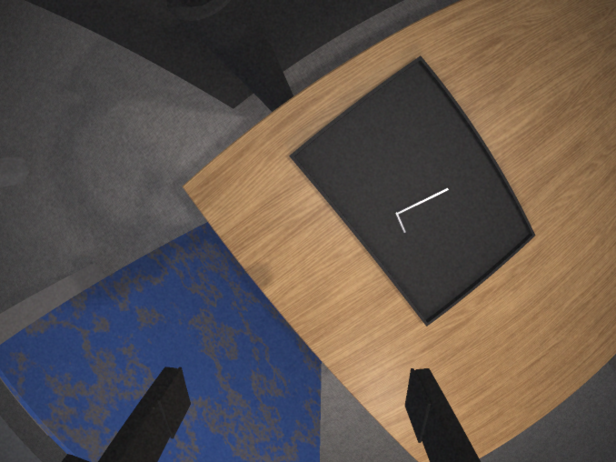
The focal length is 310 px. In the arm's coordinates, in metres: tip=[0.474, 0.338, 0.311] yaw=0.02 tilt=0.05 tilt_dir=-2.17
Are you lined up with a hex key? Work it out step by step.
Hex key: at (415, 205)
Spot straight below the gripper: (312, 252)
Error right in the picture: about 0.112 m
Error up in the picture: about 0.054 m
Picture right, in the arm's axes = (cos(yaw), sin(yaw)) = (cos(0.02), sin(0.02)) = (1.000, 0.020)
Picture up, in the arm's axes = (-sin(yaw), cos(yaw)) = (-0.020, 1.000)
Move = error right * picture right + error up * picture up = 0.112 * (1.000, 0.020) + 0.054 * (-0.020, 1.000) = (0.111, 0.056) m
Target = tip + move = (0.474, 0.338) + (0.111, 0.056) = (0.585, 0.394) m
Length of the move = sqrt(0.111^2 + 0.056^2) = 0.124 m
Lined up (within 0.02 m)? 0.124 >= 0.02, so no
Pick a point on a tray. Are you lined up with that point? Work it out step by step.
Tray: at (406, 167)
Spot straight below the gripper: (312, 252)
Error right in the picture: about 0.102 m
Error up in the picture: about 0.094 m
Picture right, in the arm's axes = (cos(yaw), sin(yaw)) = (cos(0.02), sin(0.02)) = (1.000, 0.020)
Picture up, in the arm's axes = (-sin(yaw), cos(yaw)) = (-0.020, 1.000)
Move = error right * picture right + error up * picture up = 0.102 * (1.000, 0.020) + 0.094 * (-0.020, 1.000) = (0.100, 0.096) m
Target = tip + move = (0.474, 0.338) + (0.100, 0.096) = (0.574, 0.434) m
Length of the move = sqrt(0.100^2 + 0.096^2) = 0.139 m
Lined up (within 0.02 m)? 0.139 >= 0.02, so no
